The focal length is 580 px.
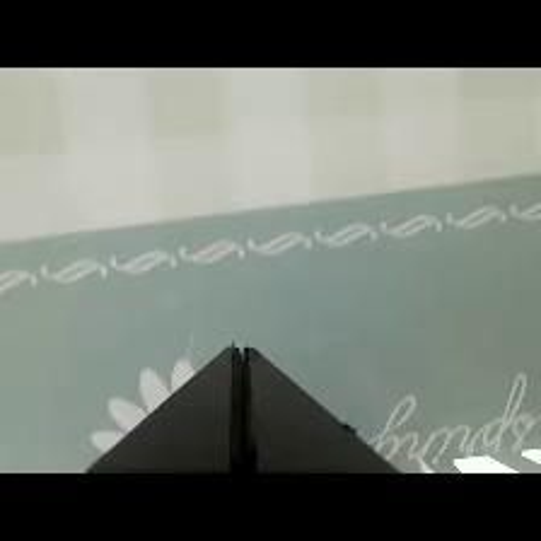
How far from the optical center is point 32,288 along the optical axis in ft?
0.95

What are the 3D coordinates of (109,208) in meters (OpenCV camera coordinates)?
(-0.070, -0.035, 0.285)

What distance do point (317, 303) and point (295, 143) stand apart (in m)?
0.08

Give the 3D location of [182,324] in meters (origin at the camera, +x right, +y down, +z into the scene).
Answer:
(-0.036, 0.023, 0.298)

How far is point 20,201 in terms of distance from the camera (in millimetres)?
281

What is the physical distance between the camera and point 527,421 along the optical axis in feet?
1.06

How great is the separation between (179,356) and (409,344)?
122 millimetres

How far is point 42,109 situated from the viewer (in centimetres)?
27.4

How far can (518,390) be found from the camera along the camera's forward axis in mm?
320

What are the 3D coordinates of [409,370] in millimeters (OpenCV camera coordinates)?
(85, 49, 313)

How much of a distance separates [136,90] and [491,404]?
25.0 cm

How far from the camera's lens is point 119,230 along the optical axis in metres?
0.29

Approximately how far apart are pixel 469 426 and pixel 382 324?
79 millimetres

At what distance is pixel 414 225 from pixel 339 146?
2.24 inches

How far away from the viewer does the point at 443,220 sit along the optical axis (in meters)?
0.30

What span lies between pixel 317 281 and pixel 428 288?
6.0cm

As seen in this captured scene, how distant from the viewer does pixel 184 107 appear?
279 millimetres

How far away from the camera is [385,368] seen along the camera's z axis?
1.023 feet
